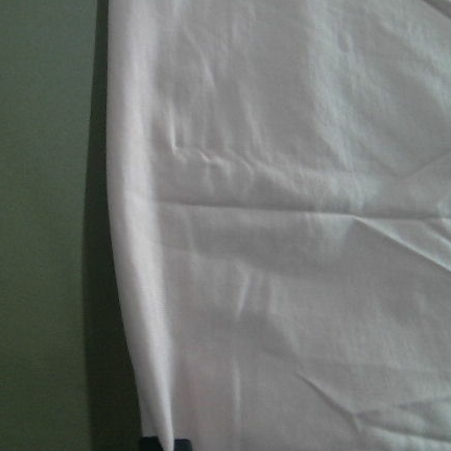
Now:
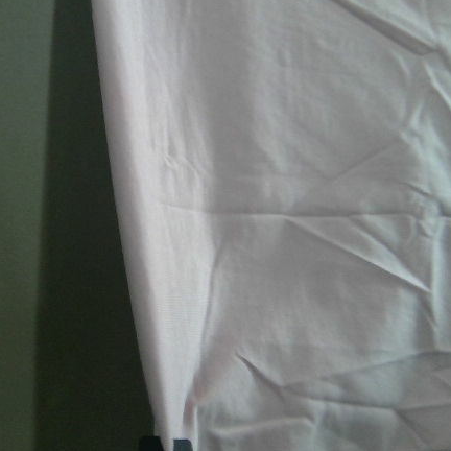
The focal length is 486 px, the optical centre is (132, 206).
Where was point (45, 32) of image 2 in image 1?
[83, 8]
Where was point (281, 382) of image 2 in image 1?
[353, 409]
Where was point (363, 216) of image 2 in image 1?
[441, 220]
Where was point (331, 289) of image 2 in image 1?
[408, 302]
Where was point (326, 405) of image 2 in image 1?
[407, 439]
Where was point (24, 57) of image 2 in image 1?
[60, 35]
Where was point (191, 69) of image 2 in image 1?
[244, 51]
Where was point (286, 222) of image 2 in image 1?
[356, 224]
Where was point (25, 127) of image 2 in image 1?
[60, 111]
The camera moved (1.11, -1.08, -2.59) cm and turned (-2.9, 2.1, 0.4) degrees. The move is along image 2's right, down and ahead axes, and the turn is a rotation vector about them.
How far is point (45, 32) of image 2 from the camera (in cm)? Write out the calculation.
Match in image 1: (83, 8)
Lens distortion: small
Corrected for the turn = (83, 8) rotated by (2.9, -2.1, -0.4) degrees = (62, -22)
Disparity in y = -22 - 32 = -54 px
Pixels from centre = -22 - 206 = -228 px
Depth = (focal length × move down - pixels from centre × move ahead) / disparity = (486 × (-1.08) - (-228) × (-2.59)) / (-54) = (-524.88 - 590.52) / (-54) = -1115.4 / (-54) = 20.7 cm
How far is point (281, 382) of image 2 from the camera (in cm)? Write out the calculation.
Match in image 1: (353, 409)
Lens distortion: small
Corrected for the turn = (353, 409) rotated by (2.9, -2.1, -0.4) degrees = (329, 376)
Disparity in x = 329 - 281 = 48 px
Pixels from centre = 329 - 132 = 197 px
Depth = (focal length × move right - pixels from centre × move ahead) / disparity = (486 × 1.11 - 197 × (-2.59)) / 48 = (539.46 - (-510.23)) / 48 = 1049.69 / 48 = 21.9 cm
